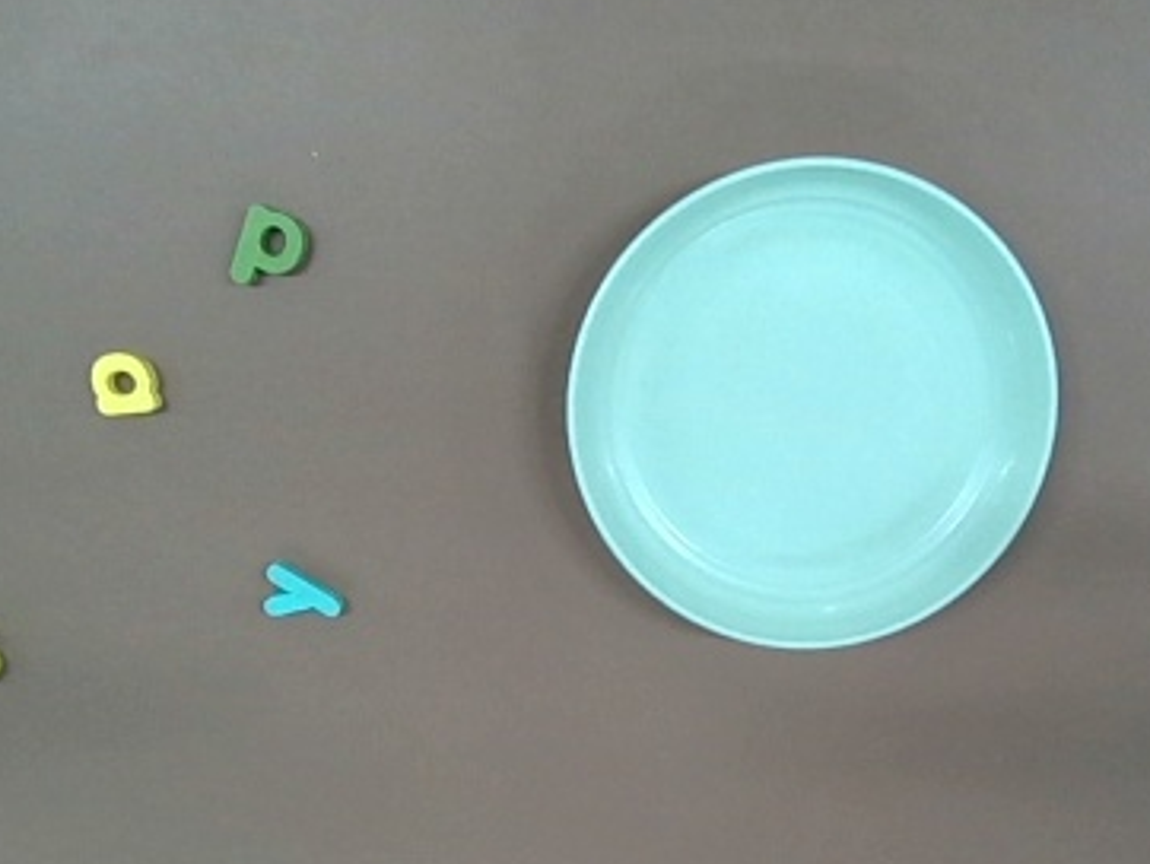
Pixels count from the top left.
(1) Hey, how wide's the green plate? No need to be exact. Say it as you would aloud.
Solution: twenty centimetres
